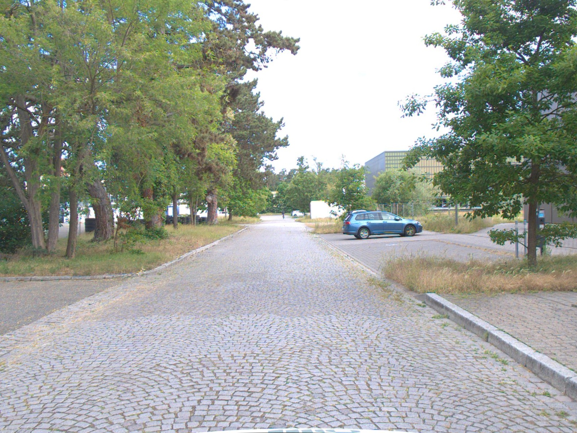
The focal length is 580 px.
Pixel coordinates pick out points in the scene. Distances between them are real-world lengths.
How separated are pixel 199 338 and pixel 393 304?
3.83 metres

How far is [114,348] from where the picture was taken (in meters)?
6.76

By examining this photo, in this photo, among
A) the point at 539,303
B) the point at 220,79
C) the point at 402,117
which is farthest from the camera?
the point at 220,79

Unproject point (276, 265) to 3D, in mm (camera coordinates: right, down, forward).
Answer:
(-368, 1368, 17089)

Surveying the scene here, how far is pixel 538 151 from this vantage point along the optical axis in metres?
10.1

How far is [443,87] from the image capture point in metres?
13.0

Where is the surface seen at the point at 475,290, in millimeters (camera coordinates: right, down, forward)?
(3223, 1212, 10088)

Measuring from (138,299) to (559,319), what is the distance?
725cm

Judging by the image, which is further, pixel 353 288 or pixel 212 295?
pixel 353 288

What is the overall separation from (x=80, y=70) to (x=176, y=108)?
7.83 ft

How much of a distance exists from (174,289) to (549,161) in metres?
8.39

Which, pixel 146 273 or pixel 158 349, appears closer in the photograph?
pixel 158 349

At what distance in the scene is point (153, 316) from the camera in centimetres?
894

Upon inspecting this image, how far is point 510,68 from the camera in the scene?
449 inches

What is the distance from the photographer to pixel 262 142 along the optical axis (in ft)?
162

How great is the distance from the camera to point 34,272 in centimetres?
1486

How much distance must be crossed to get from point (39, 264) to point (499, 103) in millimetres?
11909

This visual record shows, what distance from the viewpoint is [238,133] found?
155 feet

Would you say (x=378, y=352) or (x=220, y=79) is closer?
(x=378, y=352)

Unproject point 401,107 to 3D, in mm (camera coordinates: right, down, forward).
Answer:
(2454, -2255, 12661)

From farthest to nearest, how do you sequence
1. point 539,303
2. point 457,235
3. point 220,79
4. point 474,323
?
point 457,235 > point 220,79 > point 539,303 > point 474,323

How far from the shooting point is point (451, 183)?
1226cm

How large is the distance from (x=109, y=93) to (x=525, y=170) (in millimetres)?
9798
